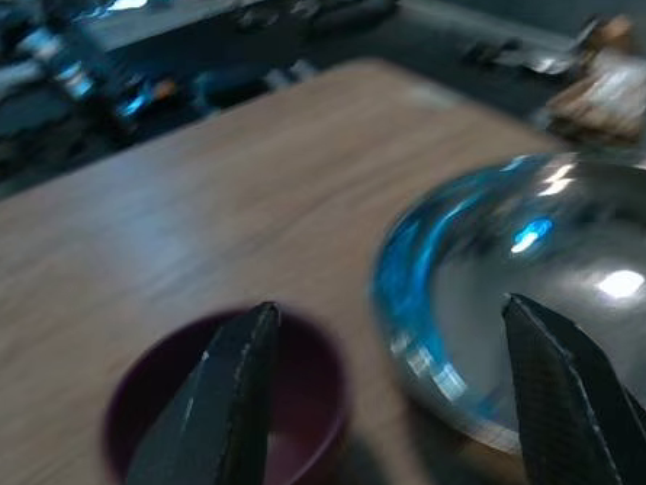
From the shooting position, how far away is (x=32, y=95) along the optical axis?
156.8 centimetres

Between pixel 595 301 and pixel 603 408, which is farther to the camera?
pixel 595 301

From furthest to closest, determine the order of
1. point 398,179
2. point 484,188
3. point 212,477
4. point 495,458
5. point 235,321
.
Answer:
point 398,179 > point 484,188 > point 495,458 > point 235,321 > point 212,477

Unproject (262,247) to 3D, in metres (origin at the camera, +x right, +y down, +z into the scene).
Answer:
(-0.041, 0.004, 0.407)

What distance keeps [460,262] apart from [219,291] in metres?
0.162

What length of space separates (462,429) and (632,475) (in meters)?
0.167

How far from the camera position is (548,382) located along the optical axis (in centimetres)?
8.6

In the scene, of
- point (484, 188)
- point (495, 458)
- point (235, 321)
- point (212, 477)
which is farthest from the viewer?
point (484, 188)

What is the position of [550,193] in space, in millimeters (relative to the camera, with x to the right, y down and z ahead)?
(114, -24, 294)

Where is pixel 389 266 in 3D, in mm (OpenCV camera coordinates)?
(31, 11, 272)

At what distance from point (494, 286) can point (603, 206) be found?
67mm

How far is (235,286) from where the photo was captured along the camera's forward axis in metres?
0.378

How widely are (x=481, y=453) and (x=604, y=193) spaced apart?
0.465 feet

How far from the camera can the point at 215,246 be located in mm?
421

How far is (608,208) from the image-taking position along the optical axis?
0.935 ft

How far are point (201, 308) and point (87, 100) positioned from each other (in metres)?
1.238

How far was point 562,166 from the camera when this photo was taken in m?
0.293

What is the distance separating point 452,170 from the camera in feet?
1.412

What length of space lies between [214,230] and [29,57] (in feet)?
4.874

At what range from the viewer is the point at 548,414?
0.281ft

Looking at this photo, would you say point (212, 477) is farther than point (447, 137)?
No

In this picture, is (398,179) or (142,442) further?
(398,179)

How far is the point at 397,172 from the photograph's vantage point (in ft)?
1.459
